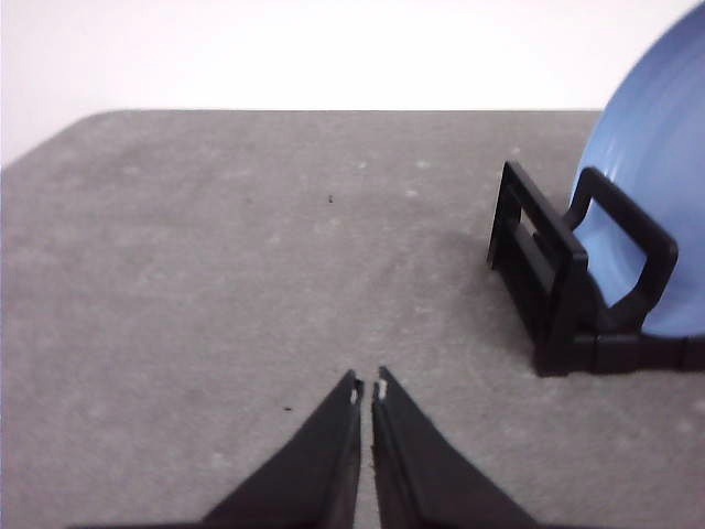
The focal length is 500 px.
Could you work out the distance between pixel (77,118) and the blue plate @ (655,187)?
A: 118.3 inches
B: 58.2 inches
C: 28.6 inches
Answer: C
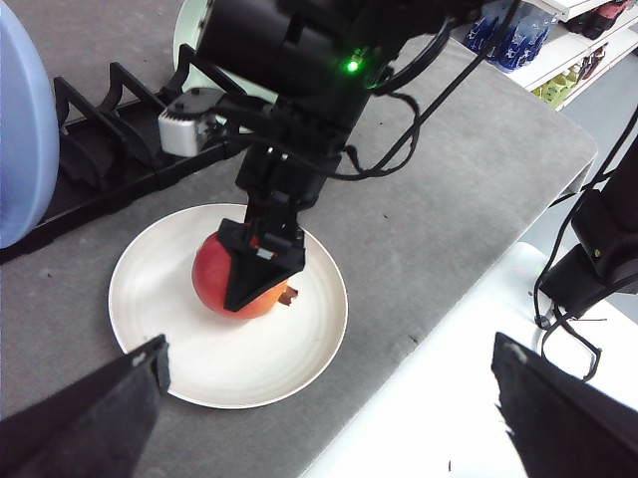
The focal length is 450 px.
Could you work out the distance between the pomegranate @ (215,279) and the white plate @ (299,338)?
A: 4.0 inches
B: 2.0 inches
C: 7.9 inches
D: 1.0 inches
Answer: A
